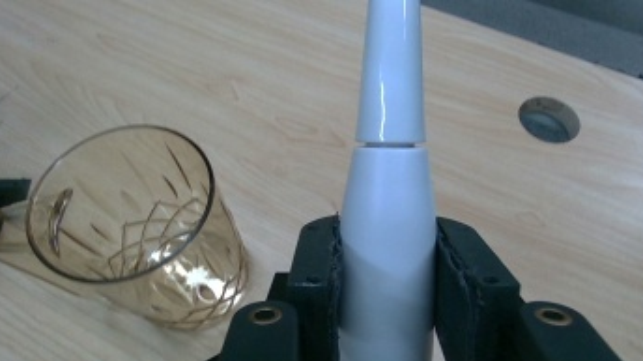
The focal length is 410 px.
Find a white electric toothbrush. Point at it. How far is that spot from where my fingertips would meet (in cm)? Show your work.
Where the fingertips would meet: pixel (381, 247), depth ≈ 11.2 cm
White electric toothbrush: pixel (389, 225), depth ≈ 8.7 cm
Ahead = object depth - fingertip depth = 8.7 - 11.2 = -2.5 cm
Right of the fingertips ≈ 0.0 cm
Down from the fingertips ≈ -0.6 cm
Straight-line distance = √(ahead² + right² + down²) = √((-2.5)² + 0.0² + (-0.6)²) = 2.6 cm
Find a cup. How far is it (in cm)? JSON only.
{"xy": [122, 232], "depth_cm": 22.2}
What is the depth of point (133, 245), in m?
0.23
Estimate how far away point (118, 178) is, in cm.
20.2
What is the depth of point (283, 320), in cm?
6.8
